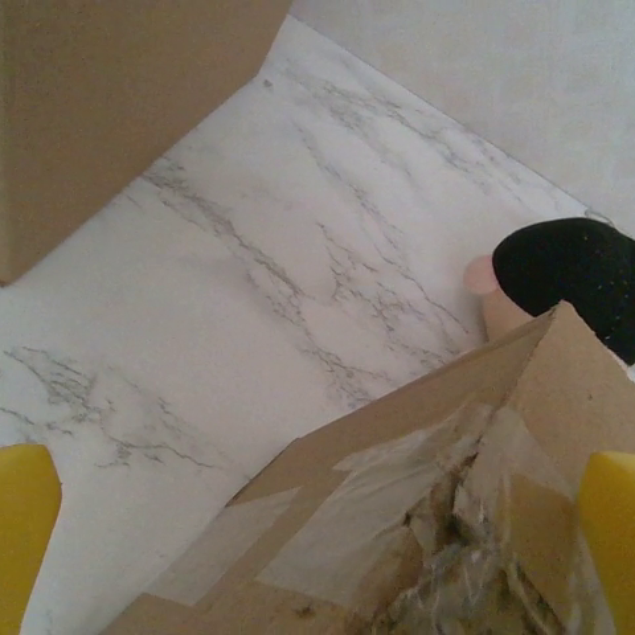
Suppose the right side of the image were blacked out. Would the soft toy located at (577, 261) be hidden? Yes.
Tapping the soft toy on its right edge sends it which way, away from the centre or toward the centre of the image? Toward the centre.
